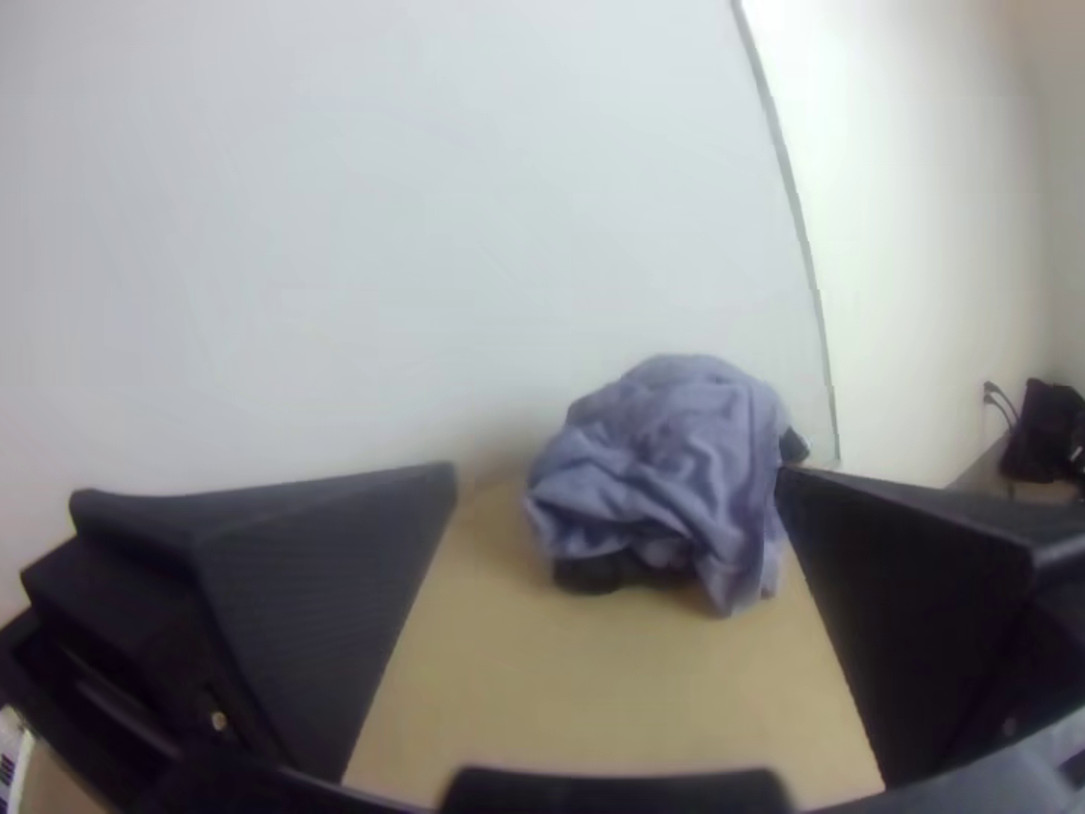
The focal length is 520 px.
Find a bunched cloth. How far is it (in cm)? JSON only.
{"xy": [672, 469], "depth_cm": 37.7}
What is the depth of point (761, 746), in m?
0.23
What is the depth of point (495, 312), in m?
0.65
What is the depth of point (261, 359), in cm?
55.5
